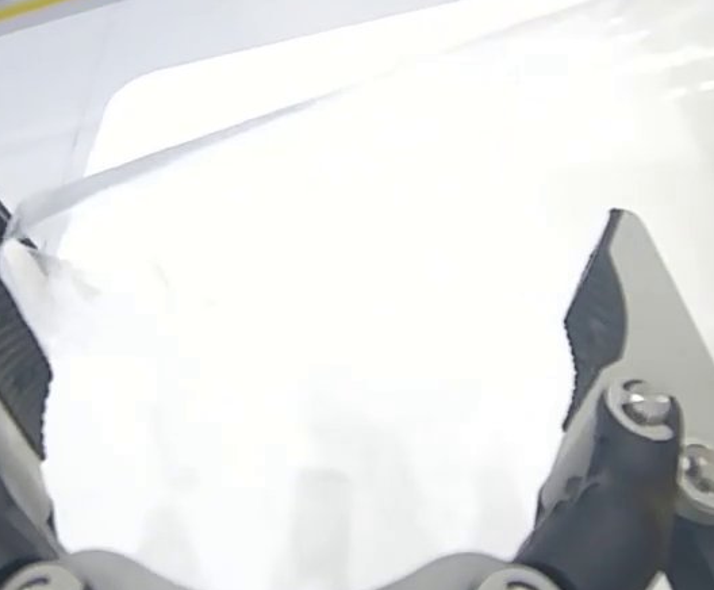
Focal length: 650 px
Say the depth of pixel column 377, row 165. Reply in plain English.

Around 12.5 inches.

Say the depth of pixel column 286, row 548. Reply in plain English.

Around 8.7 inches.

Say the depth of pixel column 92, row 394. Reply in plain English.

Around 10.5 inches.

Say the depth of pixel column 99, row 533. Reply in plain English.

Around 9.1 inches.

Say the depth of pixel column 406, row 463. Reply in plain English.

Around 9.1 inches.

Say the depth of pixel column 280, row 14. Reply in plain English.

Around 63.6 inches.

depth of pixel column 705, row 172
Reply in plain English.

Roughly 11.1 inches from the viewpoint.

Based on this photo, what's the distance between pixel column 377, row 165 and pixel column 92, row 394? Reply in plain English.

Roughly 6.6 inches in a straight line.

